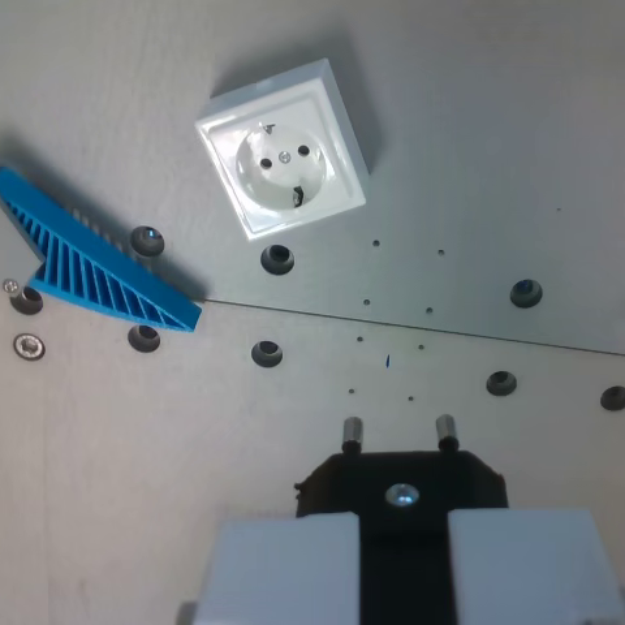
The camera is 0.40 metres above the table.
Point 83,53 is 0.00 metres above the table.
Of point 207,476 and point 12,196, point 207,476 is lower.
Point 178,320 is 0.03 metres above the table.
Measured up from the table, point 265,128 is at 0.05 metres.
